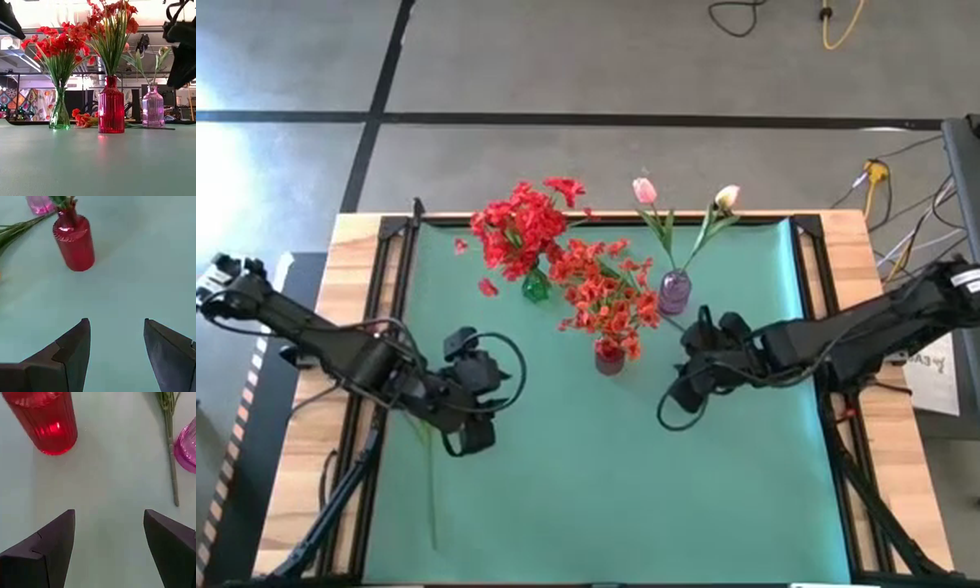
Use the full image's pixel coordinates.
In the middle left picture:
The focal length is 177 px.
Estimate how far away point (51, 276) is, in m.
0.335
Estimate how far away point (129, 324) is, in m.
0.287
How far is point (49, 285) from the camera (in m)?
0.327
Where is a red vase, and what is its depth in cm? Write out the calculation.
Pixel: (73, 242)
Endpoints: (57, 242), (90, 229)
Size in the image = sqrt((90 - 57)**2 + (242 - 229)**2) = 35 px
Real size ~ 5.5 cm
Depth = focal length * real size / size in the image = 177 * 5.5 / 35 = 27.8 cm
